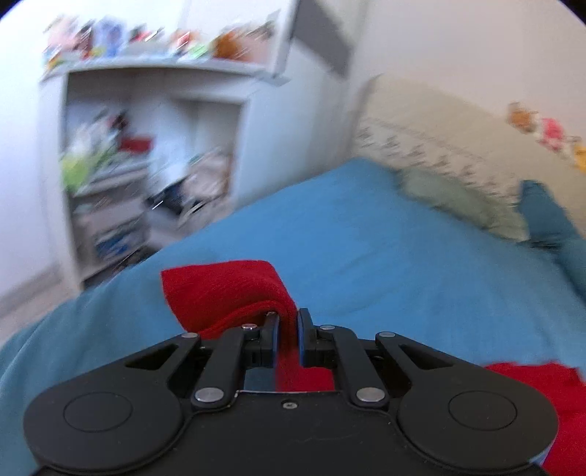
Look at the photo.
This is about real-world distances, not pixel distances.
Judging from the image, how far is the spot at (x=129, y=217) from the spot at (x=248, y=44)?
I get 633 millimetres.
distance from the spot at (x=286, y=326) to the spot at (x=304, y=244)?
Roughly 293 millimetres in a straight line.
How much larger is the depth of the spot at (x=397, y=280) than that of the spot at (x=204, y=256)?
Roughly 87 millimetres farther from the camera.
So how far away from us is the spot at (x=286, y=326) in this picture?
I'd say 144 millimetres.
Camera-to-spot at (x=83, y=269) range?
Maybe 646 millimetres.
